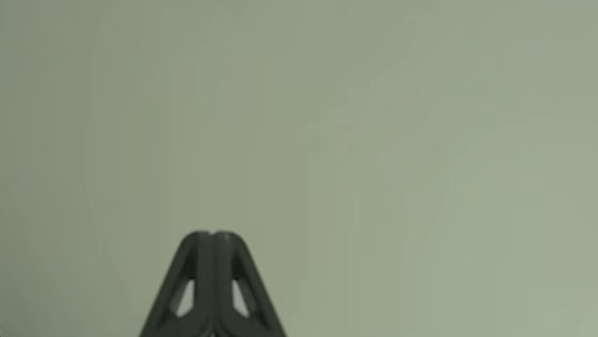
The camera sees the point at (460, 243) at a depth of 71.8 cm.
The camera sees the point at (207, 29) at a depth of 55.5 cm.
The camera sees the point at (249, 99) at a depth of 59.8 cm.
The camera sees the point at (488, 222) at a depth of 70.0 cm.
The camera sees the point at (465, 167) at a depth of 65.4 cm.
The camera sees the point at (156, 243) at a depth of 70.1 cm.
